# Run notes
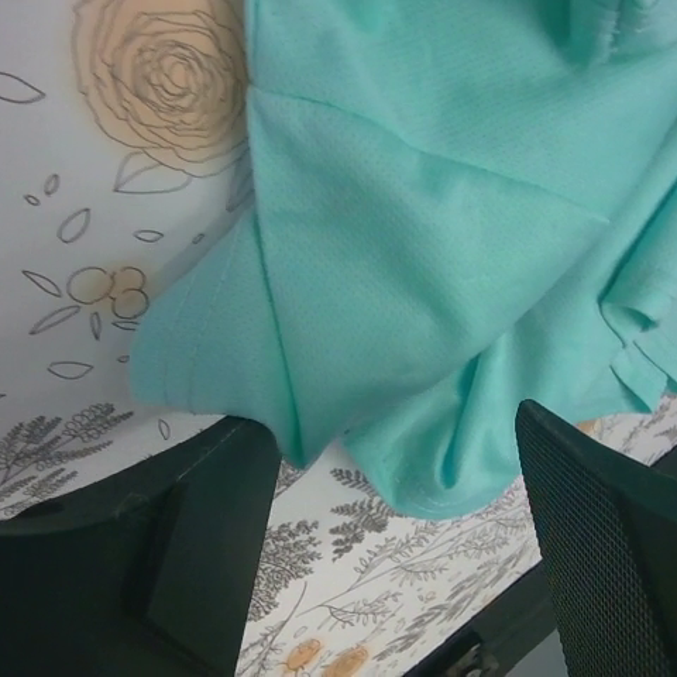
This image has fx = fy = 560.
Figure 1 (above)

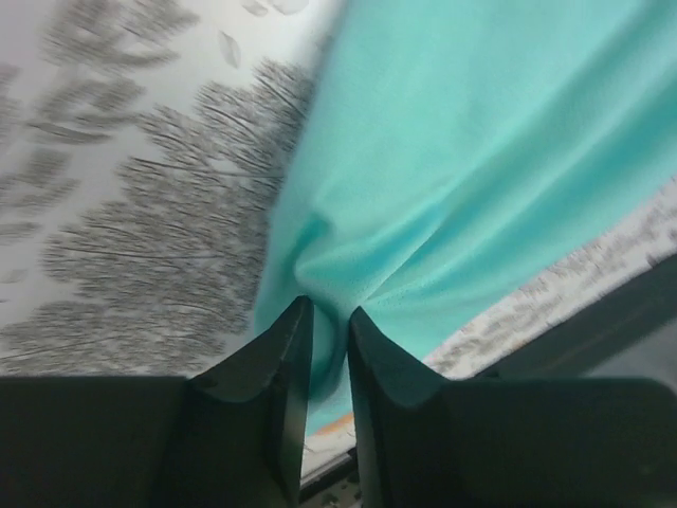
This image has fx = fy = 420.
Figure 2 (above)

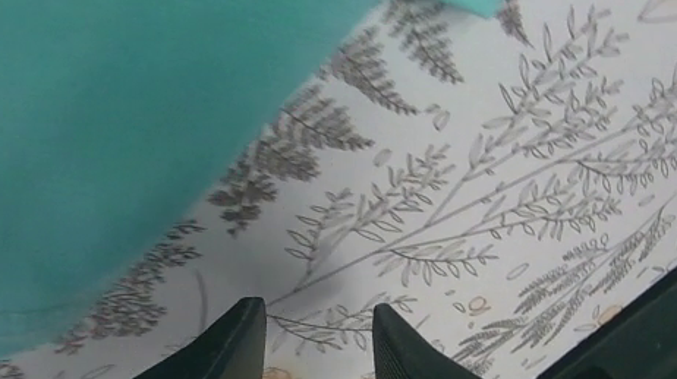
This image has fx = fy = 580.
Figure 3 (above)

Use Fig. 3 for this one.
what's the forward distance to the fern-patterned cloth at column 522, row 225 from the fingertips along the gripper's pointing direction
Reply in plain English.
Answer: 3.3 centimetres in the pointing direction.
